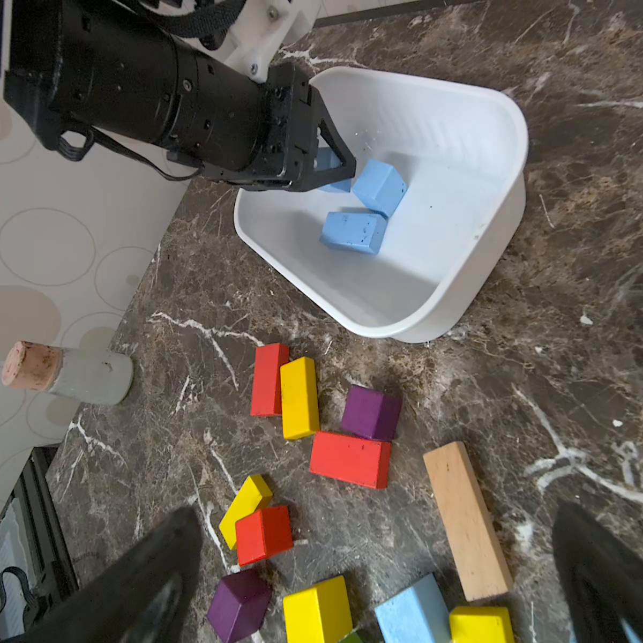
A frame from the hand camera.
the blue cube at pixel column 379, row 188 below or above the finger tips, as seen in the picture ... above
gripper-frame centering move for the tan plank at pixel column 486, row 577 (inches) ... right: 2.3, down: 4.6
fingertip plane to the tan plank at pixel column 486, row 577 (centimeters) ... 5.5
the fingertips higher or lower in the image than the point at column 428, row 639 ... higher
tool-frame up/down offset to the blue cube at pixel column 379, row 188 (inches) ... up: 1.8
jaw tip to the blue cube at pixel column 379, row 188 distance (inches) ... 9.8
